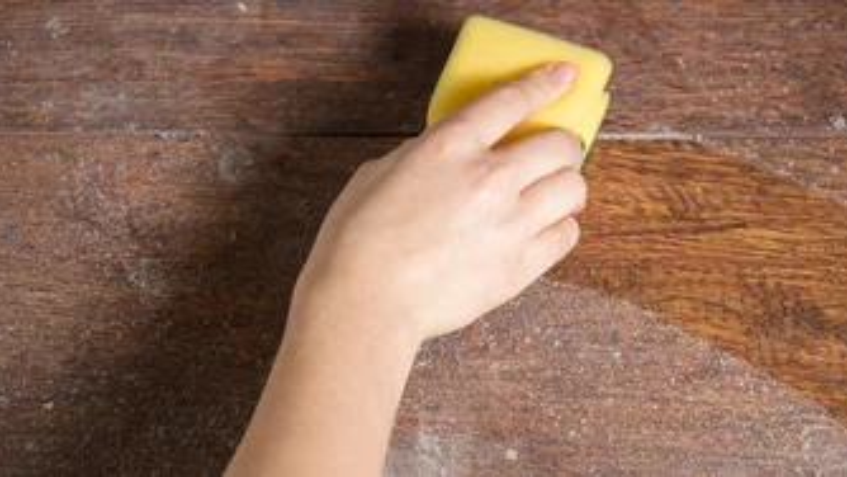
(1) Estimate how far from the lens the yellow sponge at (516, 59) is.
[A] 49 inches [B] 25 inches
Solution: B
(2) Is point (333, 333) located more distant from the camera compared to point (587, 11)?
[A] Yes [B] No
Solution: B
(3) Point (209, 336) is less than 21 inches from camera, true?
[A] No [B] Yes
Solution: A
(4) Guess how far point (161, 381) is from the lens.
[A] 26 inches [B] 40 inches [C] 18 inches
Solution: A
